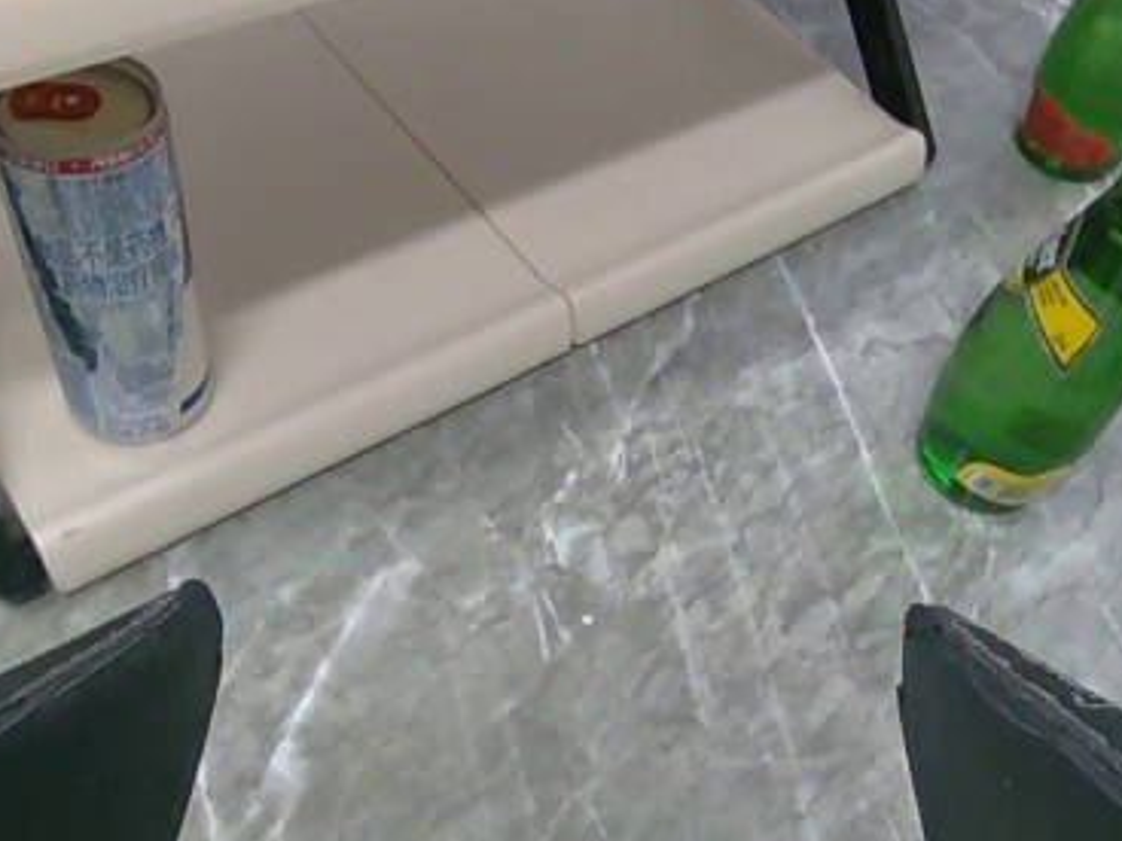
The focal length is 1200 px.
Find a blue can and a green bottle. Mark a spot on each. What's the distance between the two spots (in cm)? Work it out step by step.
Blue can: pixel (80, 141), depth: about 33.9 cm
Green bottle: pixel (1050, 354), depth: about 43.4 cm
Offset in the image plane: about 31.6 cm
Depth offset = 43.4 - 33.9 = 9.5 cm
Distance = sqrt(offset in the image plane^2 + depth offset^2) = sqrt(31.6^2 + 9.5^2) = 33.0 cm
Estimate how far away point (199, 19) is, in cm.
28.4
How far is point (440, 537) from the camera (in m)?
0.465
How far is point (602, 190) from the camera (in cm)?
55.6
